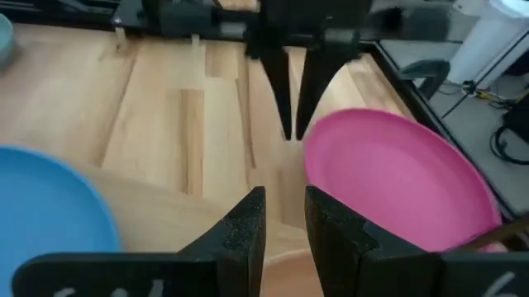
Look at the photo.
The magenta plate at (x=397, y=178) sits 9.3 in from the gripper's fingertips.
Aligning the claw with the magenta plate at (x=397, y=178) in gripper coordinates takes 5.5 in right and 3.1 in down.
